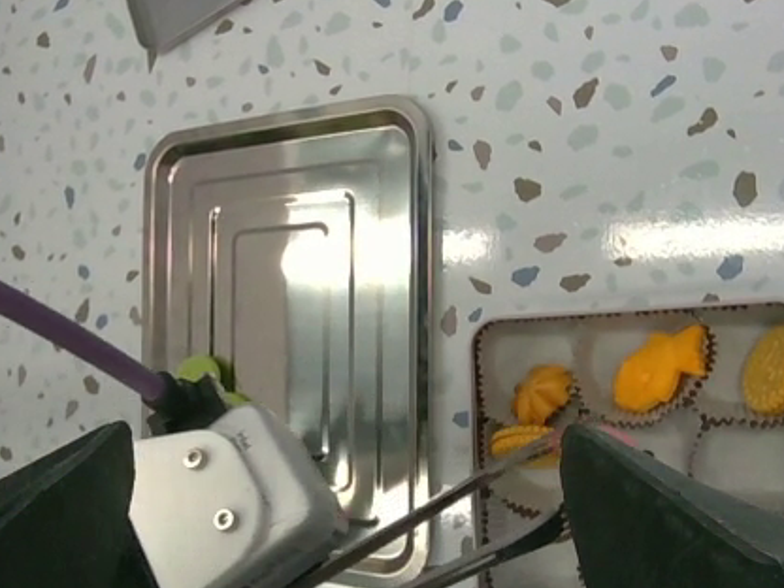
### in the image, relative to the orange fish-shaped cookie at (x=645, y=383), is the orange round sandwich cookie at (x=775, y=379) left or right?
Right.

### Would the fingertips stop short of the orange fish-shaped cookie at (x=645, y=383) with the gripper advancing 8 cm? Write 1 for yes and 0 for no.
1

